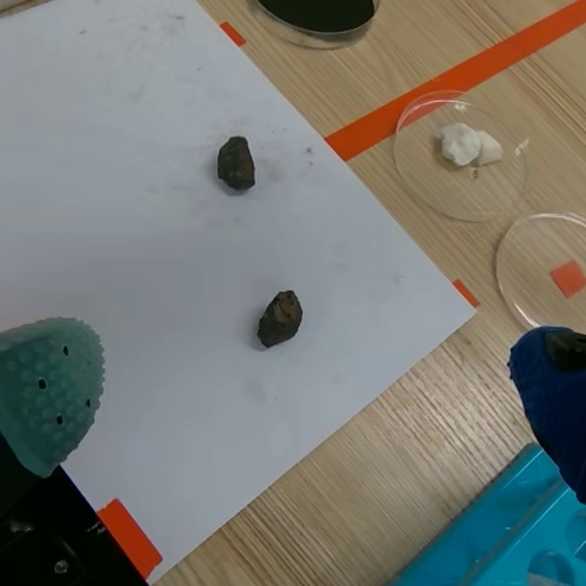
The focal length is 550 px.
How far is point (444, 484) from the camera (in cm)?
27.4
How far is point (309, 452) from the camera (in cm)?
26.4
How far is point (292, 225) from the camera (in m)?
0.303
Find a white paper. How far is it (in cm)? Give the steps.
Location: (70, 122)
Edge pixels: (18, 324), (286, 101)
Size in pixels = √((286 - 18)² + (324 - 101)²) = 349 px
Real size ≈ 19.4 cm
Distance = focal length × real size / size in pixels = 550 × 19.4 / 349 = 30.6 cm
